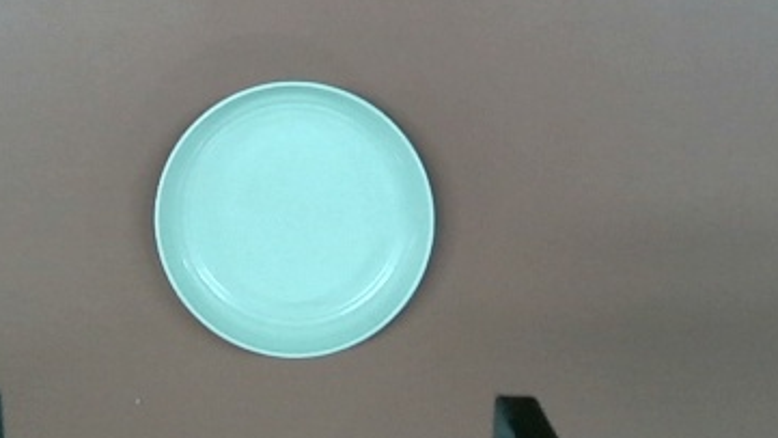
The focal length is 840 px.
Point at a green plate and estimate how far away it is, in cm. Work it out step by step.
Position in the image: (292, 219)
Endpoints: (154, 220), (434, 220)
Span in the image = 434 - 154 = 280 px
Actual span ≈ 20.0 cm
Distance from the camera = focal length * actual span / span in the image = 840 * 20.0 / 280 = 60.0 cm
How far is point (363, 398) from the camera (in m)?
0.625
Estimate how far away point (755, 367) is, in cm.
61.5
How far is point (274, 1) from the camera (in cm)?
60.7
